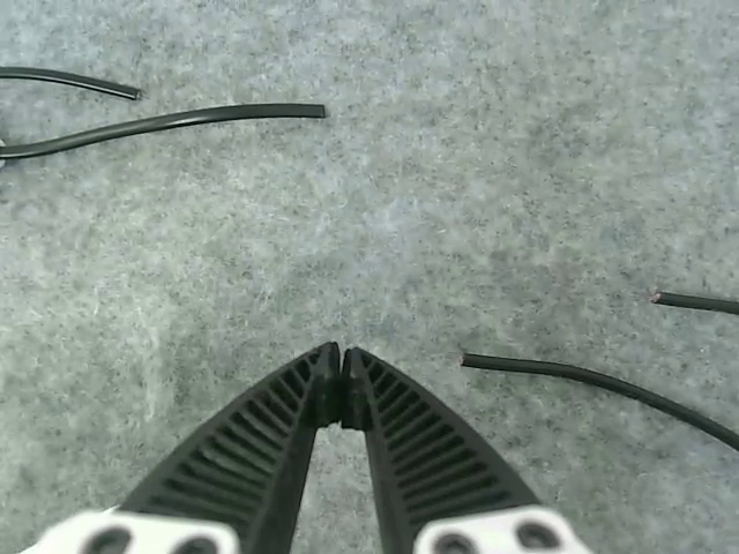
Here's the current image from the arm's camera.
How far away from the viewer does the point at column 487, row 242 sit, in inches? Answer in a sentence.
The depth of the point at column 487, row 242 is 7.7 inches.
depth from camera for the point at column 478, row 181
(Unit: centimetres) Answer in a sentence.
The point at column 478, row 181 lies at roughly 20.1 centimetres from the camera.
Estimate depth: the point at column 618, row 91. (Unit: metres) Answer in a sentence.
The camera is separated from the point at column 618, row 91 by 0.209 metres.
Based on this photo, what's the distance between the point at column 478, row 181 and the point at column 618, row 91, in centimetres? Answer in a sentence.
The 3D distance between the point at column 478, row 181 and the point at column 618, row 91 comes to 6.9 centimetres.
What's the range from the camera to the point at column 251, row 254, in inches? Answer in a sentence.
The point at column 251, row 254 is at a depth of 7.7 inches.
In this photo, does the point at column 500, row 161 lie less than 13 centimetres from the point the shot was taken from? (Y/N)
N
